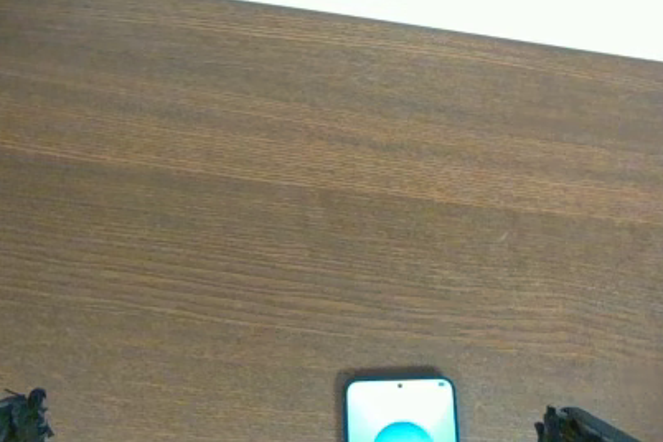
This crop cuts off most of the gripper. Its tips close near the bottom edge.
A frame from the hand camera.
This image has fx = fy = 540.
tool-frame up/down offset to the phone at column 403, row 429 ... 19 centimeters down.
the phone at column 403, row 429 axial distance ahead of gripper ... 19 centimeters.
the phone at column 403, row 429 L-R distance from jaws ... 7 centimeters to the right.
